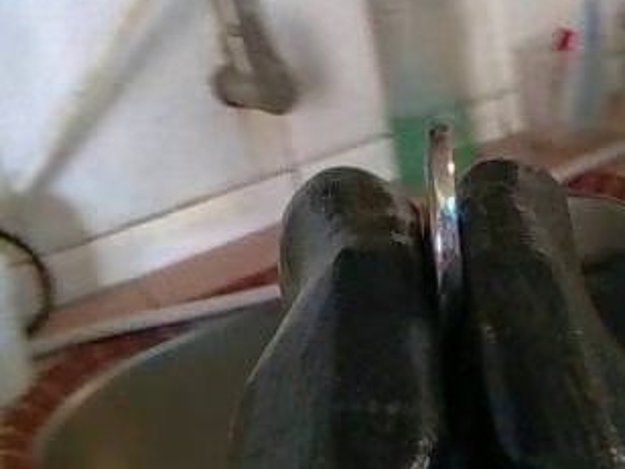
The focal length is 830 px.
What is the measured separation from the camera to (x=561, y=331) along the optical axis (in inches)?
2.59

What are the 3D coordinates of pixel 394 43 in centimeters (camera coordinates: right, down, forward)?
(5.8, -13.4, 56.6)

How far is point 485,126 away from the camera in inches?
26.54

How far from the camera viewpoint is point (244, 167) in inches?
23.17

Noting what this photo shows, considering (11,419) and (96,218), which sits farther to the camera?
(96,218)

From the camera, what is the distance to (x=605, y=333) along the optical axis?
6.8cm

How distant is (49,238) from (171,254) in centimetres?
8.2

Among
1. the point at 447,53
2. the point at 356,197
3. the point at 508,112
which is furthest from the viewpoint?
the point at 508,112

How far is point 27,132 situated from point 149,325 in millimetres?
144

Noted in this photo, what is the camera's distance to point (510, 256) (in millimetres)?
75

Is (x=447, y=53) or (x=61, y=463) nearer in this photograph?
(x=61, y=463)

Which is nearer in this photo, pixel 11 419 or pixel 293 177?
pixel 11 419

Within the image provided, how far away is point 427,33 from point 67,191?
26.5 centimetres

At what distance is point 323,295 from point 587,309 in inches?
0.89

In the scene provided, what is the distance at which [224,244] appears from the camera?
59.4 cm

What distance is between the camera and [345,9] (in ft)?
1.94

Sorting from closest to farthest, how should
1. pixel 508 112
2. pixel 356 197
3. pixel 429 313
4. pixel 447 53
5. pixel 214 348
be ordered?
1. pixel 429 313
2. pixel 356 197
3. pixel 214 348
4. pixel 447 53
5. pixel 508 112

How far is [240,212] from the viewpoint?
1.952ft

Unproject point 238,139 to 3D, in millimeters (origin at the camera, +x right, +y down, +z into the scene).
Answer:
(-53, -68, 580)

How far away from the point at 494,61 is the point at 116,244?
0.33 meters

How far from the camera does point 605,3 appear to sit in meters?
0.58

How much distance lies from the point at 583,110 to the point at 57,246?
0.39 metres

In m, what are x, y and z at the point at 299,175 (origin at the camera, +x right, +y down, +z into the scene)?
(-0.010, -0.044, 0.608)
